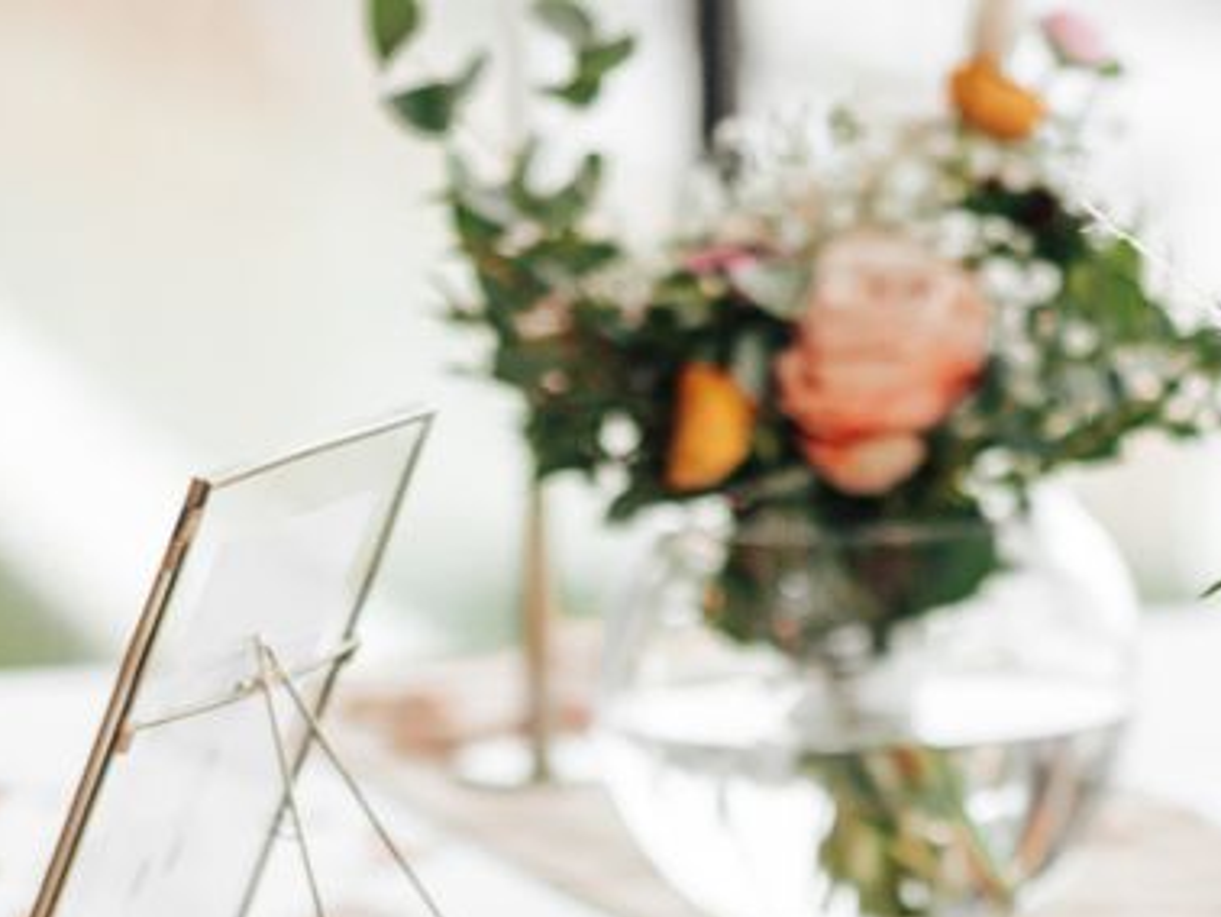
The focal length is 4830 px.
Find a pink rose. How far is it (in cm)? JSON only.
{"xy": [880, 356], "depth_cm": 128.2}
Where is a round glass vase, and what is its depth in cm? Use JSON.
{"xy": [867, 718], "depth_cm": 131.9}
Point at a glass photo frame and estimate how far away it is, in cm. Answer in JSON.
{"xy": [192, 912], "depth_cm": 110.8}
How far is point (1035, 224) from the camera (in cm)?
131.8
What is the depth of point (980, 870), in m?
1.345
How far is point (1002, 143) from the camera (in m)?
1.315
